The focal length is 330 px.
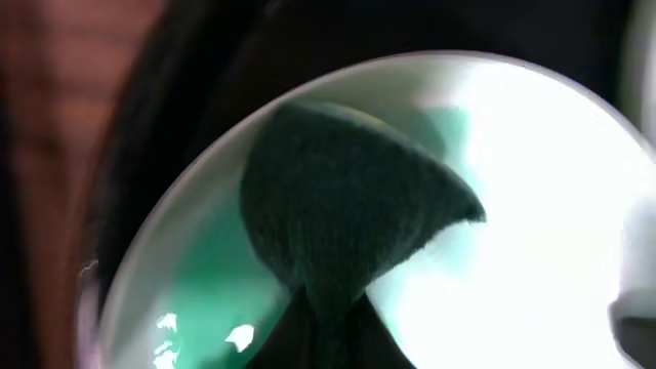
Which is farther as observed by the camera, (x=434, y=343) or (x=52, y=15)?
(x=434, y=343)

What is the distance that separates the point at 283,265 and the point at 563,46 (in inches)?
4.87

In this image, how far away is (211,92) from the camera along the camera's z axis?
4.00 inches

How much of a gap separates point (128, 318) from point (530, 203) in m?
0.142

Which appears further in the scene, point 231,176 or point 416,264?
point 416,264

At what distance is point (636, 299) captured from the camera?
12.4 cm

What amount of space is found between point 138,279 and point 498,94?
12.7 cm

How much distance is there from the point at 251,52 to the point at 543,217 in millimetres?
121

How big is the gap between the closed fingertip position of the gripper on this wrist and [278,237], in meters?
0.024

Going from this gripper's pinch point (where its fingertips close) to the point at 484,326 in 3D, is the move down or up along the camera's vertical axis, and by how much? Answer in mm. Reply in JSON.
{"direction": "down", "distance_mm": 23}

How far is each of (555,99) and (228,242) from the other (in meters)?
0.116

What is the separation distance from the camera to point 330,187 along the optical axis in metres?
0.099

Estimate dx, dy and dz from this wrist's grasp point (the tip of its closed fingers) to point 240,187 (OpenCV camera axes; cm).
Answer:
(-2.7, -3.3, 0.8)

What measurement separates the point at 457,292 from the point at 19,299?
0.147 m

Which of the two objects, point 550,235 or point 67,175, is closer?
point 67,175

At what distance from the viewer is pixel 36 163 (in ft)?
0.316

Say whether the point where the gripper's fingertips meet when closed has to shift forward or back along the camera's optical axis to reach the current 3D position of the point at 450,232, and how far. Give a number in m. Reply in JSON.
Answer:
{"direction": "forward", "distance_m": 0.030}

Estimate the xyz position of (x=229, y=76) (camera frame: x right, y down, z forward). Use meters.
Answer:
(-0.031, -0.033, 0.102)

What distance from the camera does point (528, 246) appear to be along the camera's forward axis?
0.130 metres

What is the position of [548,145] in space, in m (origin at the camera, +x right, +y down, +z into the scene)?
(0.077, -0.014, 0.117)

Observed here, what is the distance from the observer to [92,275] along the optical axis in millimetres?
102

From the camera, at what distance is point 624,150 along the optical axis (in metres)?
0.117

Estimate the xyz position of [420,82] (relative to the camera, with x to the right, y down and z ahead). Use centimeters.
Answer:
(2.9, -3.3, 10.7)

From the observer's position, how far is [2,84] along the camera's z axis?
0.092 meters

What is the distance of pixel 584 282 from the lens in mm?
132
